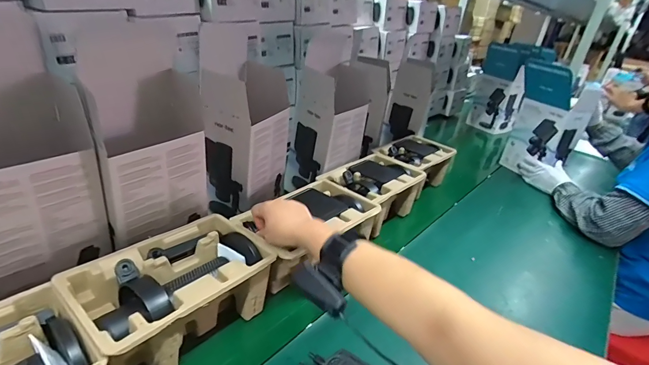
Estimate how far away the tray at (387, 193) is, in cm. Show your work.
Edges: (316, 180), (425, 174)
Physical size ≈ 25.0 cm
Apparent size = √((425 - 316)² + (180 - 174)²) = 109 px
Focal length ≈ 350 px
Depth = focal length · physical size / apparent size = 350 · 25.0 / 109 = 80.3 cm
